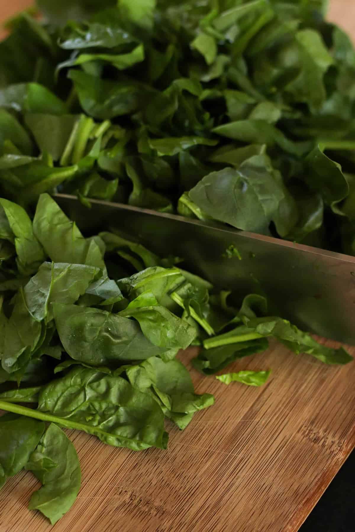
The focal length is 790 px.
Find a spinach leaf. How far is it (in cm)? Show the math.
Position in the image: (105, 408)
Endpoints: (45, 387), (166, 434)
Span in the image = sqrt((166 - 45)^2 + (434 - 387)^2) = 130 px
Physical span ≈ 6.6 cm
Depth = focal length * physical span / span in the image = 790 * 6.6 / 130 = 40.1 cm
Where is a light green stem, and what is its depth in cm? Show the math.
Position in the image: (230, 339)
Endpoints: (203, 343), (264, 336)
Span in the image = sqrt((264 - 203)^2 + (343 - 336)^2) = 61 px
Physical span ≈ 3.4 cm
Depth = focal length * physical span / span in the image = 790 * 3.4 / 61 = 44.0 cm
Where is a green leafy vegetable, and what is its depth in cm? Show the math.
Position in the image: (55, 474)
Endpoints: (53, 524), (55, 425)
Span in the image = sqrt((55 - 53)^2 + (524 - 425)^2) = 99 px
Physical span ≈ 4.9 cm
Depth = focal length * physical span / span in the image = 790 * 4.9 / 99 = 39.1 cm
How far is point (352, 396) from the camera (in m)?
0.426
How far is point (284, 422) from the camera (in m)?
0.416
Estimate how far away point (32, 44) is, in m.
0.558
